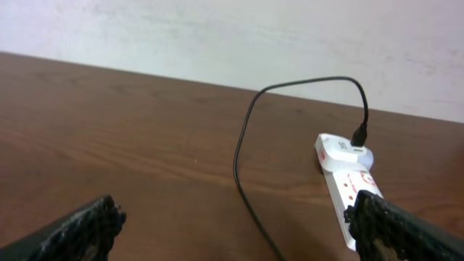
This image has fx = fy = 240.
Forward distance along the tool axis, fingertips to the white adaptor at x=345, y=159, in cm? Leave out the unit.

22

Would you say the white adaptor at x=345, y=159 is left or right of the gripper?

right

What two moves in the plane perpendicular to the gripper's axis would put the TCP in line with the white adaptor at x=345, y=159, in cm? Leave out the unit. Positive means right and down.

16, 11

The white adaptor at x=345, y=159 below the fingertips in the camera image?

no

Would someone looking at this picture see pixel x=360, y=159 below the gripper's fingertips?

no

